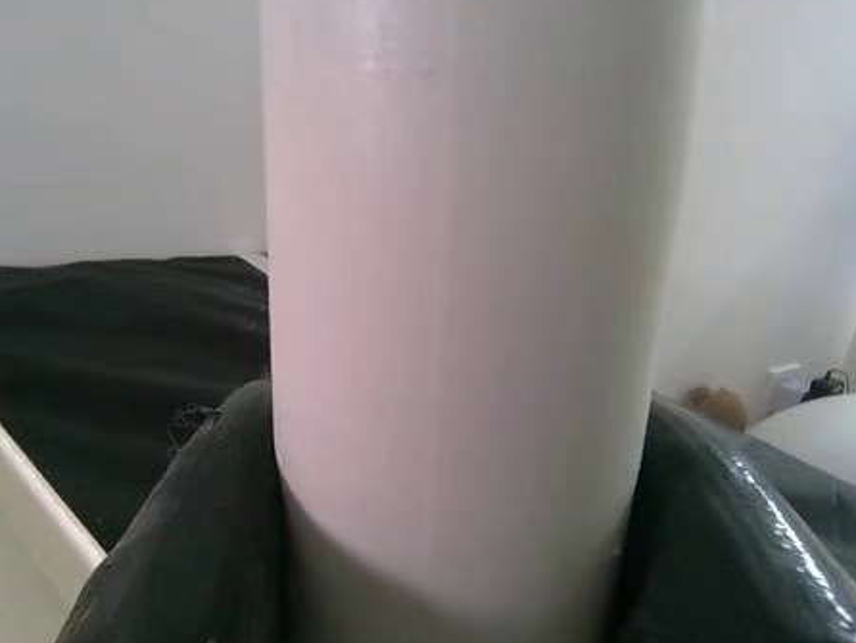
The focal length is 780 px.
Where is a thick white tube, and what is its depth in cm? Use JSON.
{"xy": [478, 58], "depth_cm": 5.4}
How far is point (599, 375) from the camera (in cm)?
6.1
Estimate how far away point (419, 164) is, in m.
0.06
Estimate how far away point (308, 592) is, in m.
0.07
